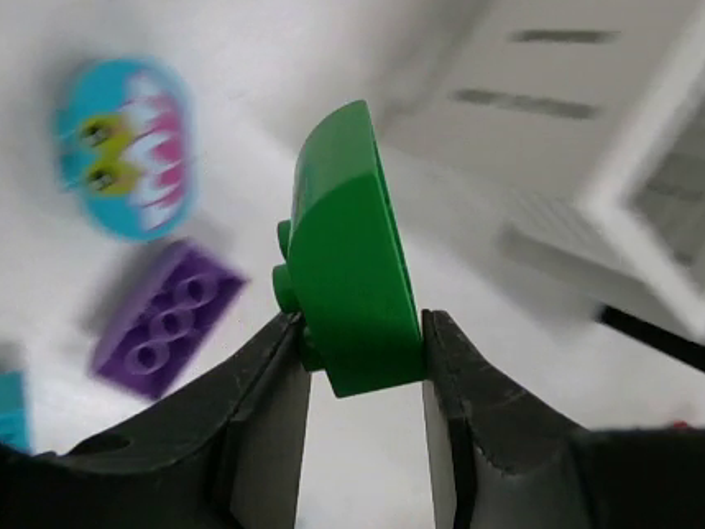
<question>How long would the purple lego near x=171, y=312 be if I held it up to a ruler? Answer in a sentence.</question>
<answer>The estimated length of the purple lego near x=171, y=312 is 6.1 cm.</answer>
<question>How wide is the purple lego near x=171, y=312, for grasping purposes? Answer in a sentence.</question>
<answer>The width across the purple lego near x=171, y=312 works out to 3.4 cm.</answer>
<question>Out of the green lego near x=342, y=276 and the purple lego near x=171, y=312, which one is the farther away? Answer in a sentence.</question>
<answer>Between the green lego near x=342, y=276 and the purple lego near x=171, y=312, the greater distance from the camera belongs to the purple lego.</answer>
